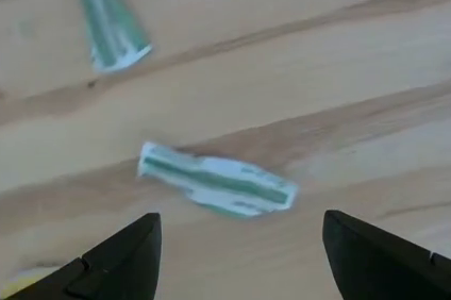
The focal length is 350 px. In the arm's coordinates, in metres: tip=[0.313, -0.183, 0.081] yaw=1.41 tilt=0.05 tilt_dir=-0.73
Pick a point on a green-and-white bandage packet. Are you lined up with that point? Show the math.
Green-and-white bandage packet: at (228, 185)
Going straight down, the gripper lands at: (231, 137)
Offset right in the picture ~ -0.001 m
Offset up in the picture ~ -0.026 m
Picture right, in the arm's axes = (cos(yaw), sin(yaw)) = (cos(1.41), sin(1.41)) = (0.160, 0.987)
Picture up, in the arm's axes = (-sin(yaw), cos(yaw)) = (-0.987, 0.160)
Move = offset right * picture right + offset up * picture up = -0.001 * (0.160, 0.987) + (-0.026) * (-0.987, 0.160) = (0.026, -0.005) m
Target = tip + move = (0.313, -0.183) + (0.026, -0.005) = (0.339, -0.188) m
Length of the move = sqrt(0.026**2 + (-0.005)**2) = 0.026 m
Lined up (within 0.02 m)? 0.026 >= 0.02, so no
